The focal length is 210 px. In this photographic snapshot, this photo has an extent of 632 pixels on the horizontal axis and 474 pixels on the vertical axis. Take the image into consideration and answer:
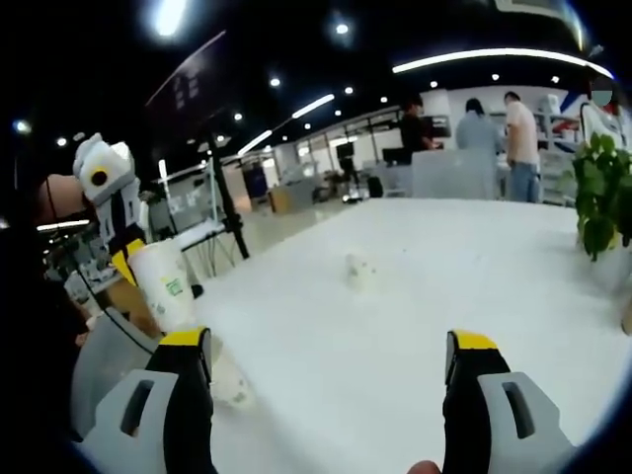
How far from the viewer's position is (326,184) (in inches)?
241.26

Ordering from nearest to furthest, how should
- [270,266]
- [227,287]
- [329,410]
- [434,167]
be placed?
[329,410]
[227,287]
[270,266]
[434,167]

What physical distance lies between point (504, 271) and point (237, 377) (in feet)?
1.685

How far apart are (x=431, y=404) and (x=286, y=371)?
0.670 feet

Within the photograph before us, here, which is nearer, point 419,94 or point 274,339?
point 274,339

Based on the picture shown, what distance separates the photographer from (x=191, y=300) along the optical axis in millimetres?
184

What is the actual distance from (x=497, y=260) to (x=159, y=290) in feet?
1.971

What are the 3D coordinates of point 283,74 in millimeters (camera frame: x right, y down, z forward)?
(-792, -3082, 2934)

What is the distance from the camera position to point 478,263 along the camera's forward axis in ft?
1.265

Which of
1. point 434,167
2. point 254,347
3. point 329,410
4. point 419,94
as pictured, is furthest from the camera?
point 419,94

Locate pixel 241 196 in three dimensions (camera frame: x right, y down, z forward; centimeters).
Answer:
(-259.7, -135.7, 593.9)

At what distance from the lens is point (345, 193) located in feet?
19.516

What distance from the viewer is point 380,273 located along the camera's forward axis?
0.468 metres

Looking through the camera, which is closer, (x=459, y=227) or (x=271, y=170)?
(x=459, y=227)

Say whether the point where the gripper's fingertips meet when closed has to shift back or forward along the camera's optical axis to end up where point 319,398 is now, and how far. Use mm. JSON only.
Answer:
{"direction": "forward", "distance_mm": 83}

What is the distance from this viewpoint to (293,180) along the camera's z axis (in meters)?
5.834

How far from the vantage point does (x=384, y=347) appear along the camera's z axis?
270 millimetres

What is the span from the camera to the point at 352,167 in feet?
17.250

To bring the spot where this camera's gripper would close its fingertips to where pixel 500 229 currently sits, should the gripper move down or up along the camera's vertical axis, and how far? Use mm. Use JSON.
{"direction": "up", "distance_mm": 90}

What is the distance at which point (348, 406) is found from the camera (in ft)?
0.630

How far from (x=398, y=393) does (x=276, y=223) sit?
16.542 feet

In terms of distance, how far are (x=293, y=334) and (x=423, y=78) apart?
533.3 cm

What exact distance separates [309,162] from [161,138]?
561.2 cm

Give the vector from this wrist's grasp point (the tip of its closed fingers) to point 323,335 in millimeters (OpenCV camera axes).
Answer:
(-16, 103, 197)

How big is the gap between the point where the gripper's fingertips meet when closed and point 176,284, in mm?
167

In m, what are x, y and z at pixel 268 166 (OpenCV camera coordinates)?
(-1.709, -2.168, 5.708)

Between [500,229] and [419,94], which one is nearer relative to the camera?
[500,229]
